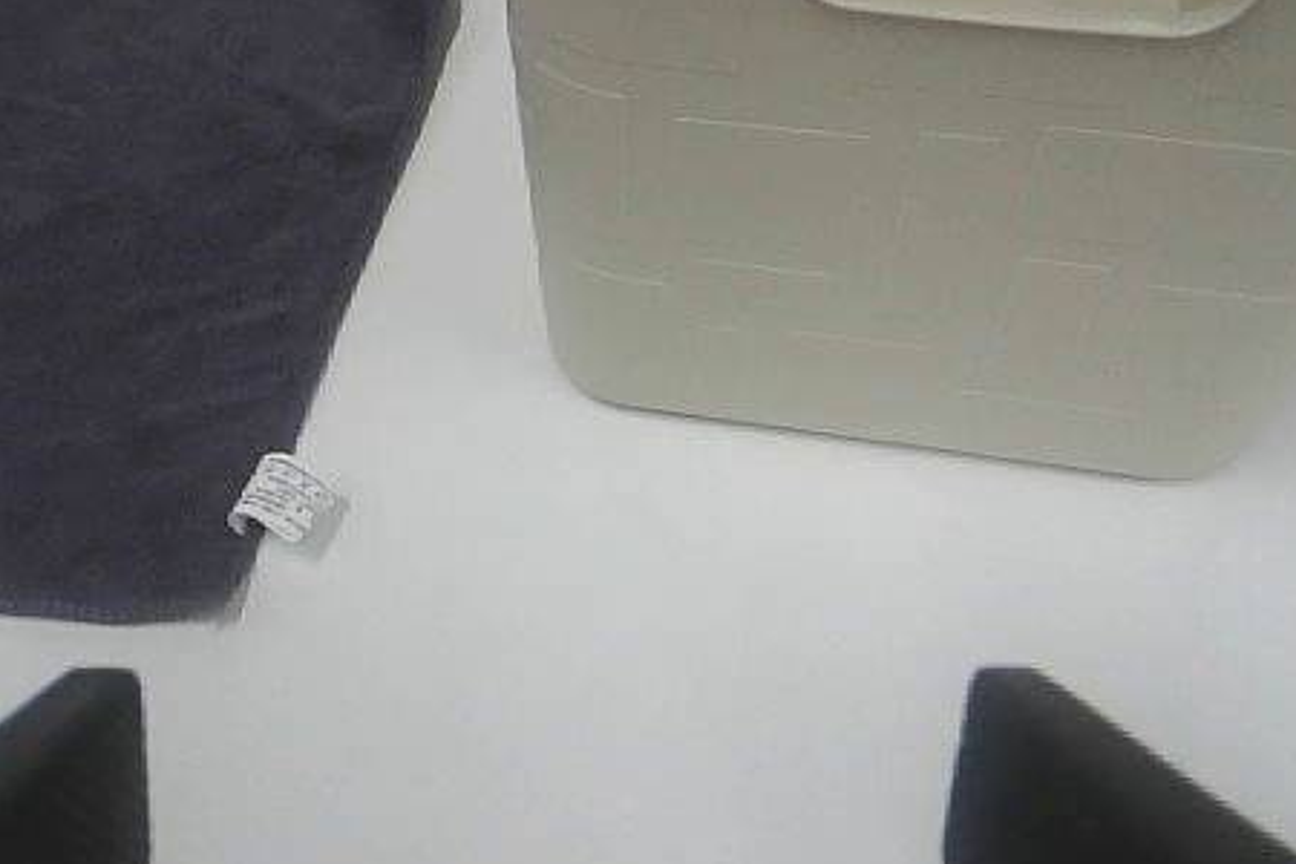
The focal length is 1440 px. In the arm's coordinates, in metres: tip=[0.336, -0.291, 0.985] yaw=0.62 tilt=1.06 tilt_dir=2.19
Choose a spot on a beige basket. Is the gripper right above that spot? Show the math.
Beige basket: at (920, 191)
Where the gripper would land: below the image
Gap right in the image ≈ 0.092 m
Gap up in the image ≈ 0.200 m
Image right, in the arm's axes = (cos(yaw), sin(yaw)) = (cos(0.62), sin(0.62)) = (0.814, 0.581)
Image up, in the arm's axes = (-sin(yaw), cos(yaw)) = (-0.581, 0.814)
Move = gap right × image right + gap up × image up = 0.092 × (0.814, 0.581) + 0.200 × (-0.581, 0.814) = (-0.041, 0.216) m
Goal = tip + move = (0.336, -0.291) + (-0.041, 0.216) = (0.295, -0.075) m
Distance to move = √((-0.041)² + 0.216²) = 0.220 m
Lined up (within 0.02 m)? 0.220 ≥ 0.02, so no
